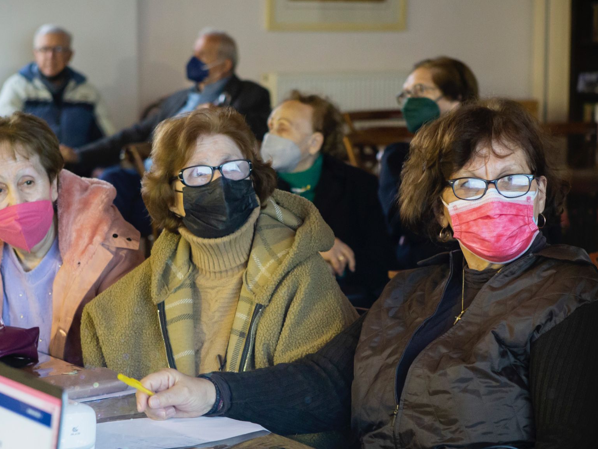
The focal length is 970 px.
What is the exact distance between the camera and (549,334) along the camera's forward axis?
5.08 feet

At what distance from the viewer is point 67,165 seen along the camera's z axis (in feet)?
17.8

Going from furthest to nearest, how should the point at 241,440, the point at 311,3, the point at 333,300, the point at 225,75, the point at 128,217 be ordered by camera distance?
the point at 311,3
the point at 225,75
the point at 128,217
the point at 333,300
the point at 241,440

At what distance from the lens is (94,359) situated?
6.89 ft

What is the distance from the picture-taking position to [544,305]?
157 centimetres

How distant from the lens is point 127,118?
6.29 meters

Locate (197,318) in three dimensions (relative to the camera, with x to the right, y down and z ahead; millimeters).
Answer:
(-218, 201, 2062)

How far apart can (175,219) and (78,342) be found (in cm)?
46

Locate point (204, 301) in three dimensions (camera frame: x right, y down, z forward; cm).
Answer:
(-20, 17, 207)

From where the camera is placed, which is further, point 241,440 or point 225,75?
point 225,75

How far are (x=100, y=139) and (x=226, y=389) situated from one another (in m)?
4.30

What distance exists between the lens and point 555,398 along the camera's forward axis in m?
1.52

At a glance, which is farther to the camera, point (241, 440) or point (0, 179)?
point (0, 179)

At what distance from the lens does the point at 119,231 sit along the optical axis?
242cm

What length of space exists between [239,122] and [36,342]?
645 millimetres

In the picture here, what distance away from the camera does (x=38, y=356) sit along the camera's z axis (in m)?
2.06

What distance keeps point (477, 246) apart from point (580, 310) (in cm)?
25

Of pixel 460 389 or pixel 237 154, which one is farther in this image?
pixel 237 154

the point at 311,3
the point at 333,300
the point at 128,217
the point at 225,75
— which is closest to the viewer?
the point at 333,300

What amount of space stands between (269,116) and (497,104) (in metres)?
2.86

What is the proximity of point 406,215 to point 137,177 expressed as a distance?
1.93 m

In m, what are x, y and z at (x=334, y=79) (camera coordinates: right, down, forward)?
(0.26, -1.07, 7.25)

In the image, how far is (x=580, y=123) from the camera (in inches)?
261
